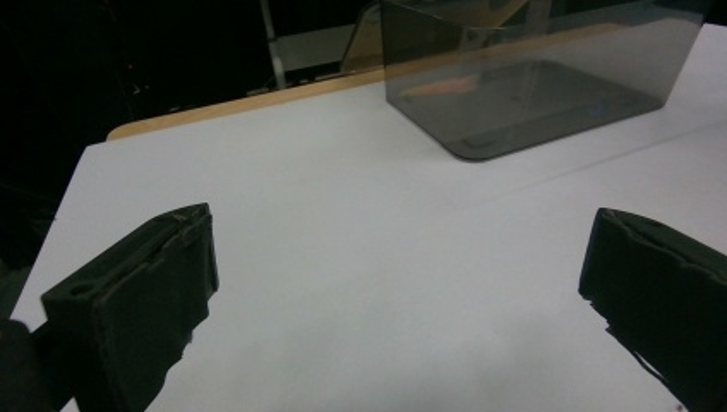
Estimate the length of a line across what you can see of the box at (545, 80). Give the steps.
Actual size ≈ 25.1 cm
Endpoints: (386, 80), (674, 80)
Size in the image = 674 − 386 = 288 px
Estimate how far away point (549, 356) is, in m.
0.166
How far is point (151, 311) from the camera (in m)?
0.064
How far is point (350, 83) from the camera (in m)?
0.456
